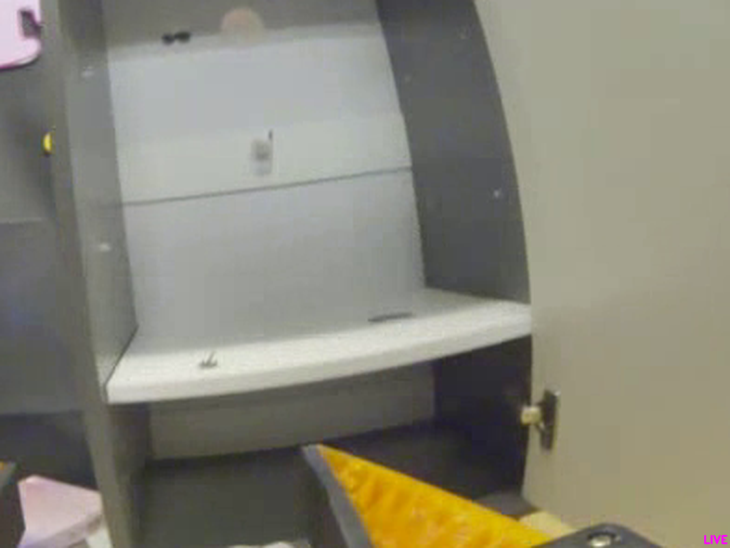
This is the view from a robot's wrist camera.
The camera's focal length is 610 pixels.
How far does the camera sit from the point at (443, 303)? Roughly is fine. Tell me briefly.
Looks like 66 centimetres.

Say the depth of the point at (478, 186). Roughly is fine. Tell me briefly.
About 62 centimetres from the camera.

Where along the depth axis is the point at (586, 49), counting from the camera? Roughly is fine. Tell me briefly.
39 centimetres from the camera.

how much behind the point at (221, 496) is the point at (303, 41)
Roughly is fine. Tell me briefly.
Around 10 centimetres, I think.

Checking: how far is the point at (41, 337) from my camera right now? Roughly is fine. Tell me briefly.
The point at (41, 337) sits about 93 centimetres away.

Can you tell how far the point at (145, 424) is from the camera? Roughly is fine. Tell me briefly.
Roughly 67 centimetres from the viewpoint.

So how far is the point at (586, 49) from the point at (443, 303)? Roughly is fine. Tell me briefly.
I get 35 centimetres.

